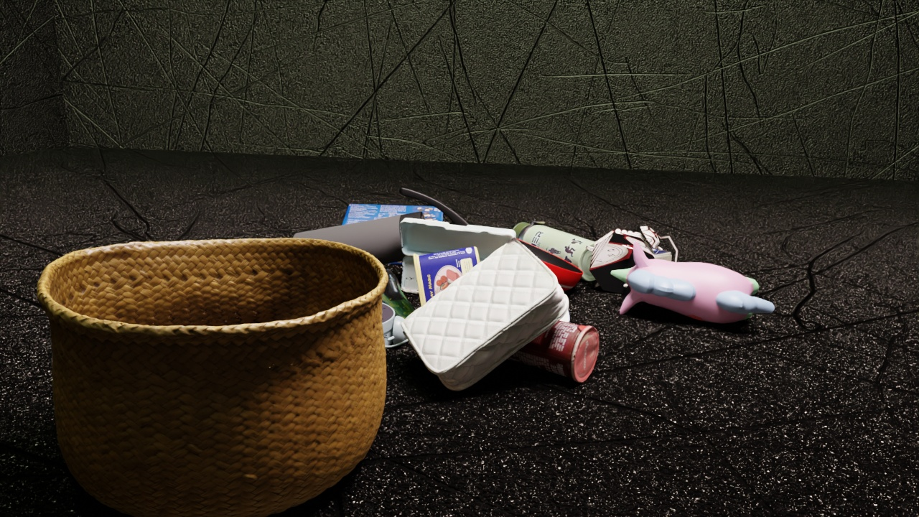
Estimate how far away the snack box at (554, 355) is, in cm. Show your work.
Edges: (516, 352), (588, 377)
Actual size across the line of sight ≈ 9.9 cm
Size in pixels = sqrt((588 - 516)^2 + (377 - 352)^2) = 76 px
Focal length ≈ 660 px
Distance from the camera = focal length * actual size / size in pixels = 660 * 9.9 / 76 = 86.0 cm
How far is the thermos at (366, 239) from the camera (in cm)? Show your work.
Edges: (293, 237), (423, 214)
Actual size across the line of sight ≈ 23.7 cm
Size in pixels = sqrt((423 - 293)^2 + (237 - 214)^2) = 132 px
Distance from the camera = focal length * actual size / size in pixels = 660 * 23.7 / 132 = 118.5 cm
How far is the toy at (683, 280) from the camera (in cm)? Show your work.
Edges: (612, 275), (759, 288)
Actual size across the line of sight ≈ 23.6 cm
Size in pixels = sqrt((759 - 612)^2 + (288 - 275)^2) = 148 px
Distance from the camera = focal length * actual size / size in pixels = 660 * 23.6 / 148 = 105.2 cm
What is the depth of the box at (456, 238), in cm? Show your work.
Edges: (401, 237), (516, 237)
Actual size across the line of sight ≈ 19.1 cm
Size in pixels = 516 - 401 = 115 px
Distance from the camera = focal length * actual size / size in pixels = 660 * 19.1 / 115 = 109.6 cm
